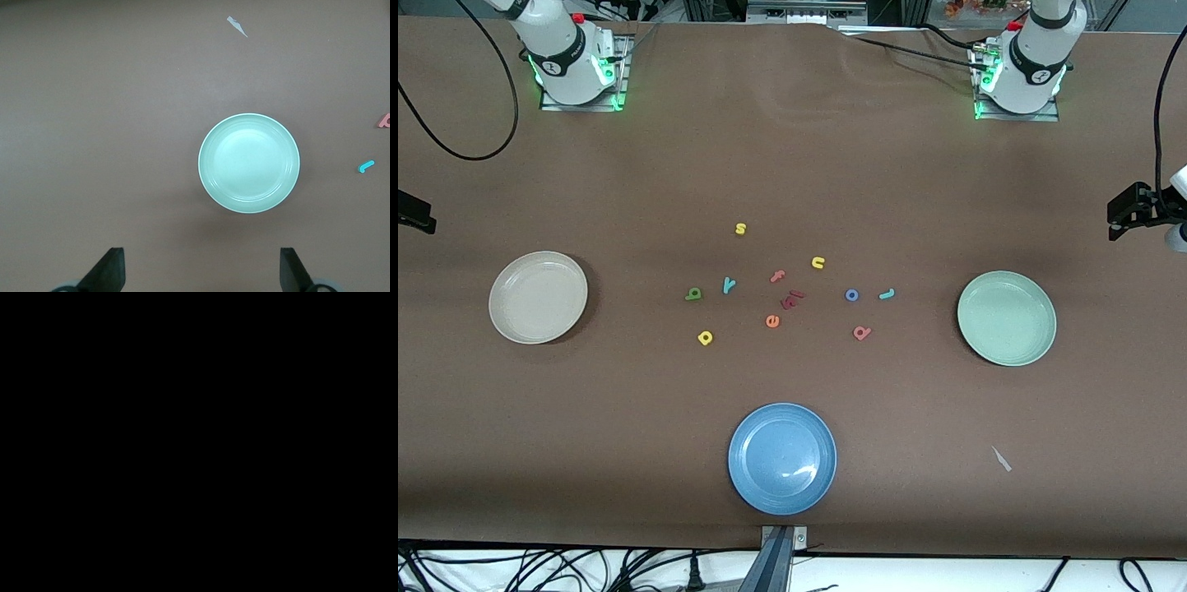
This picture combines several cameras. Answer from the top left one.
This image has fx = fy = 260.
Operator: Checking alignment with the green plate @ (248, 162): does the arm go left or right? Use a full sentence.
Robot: The lateral correction needed for the green plate @ (248, 162) is to the right.
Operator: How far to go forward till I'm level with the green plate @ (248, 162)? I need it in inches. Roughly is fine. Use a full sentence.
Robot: Measured along the approach axis, the fingertips are short of the green plate @ (248, 162) by 15 inches.
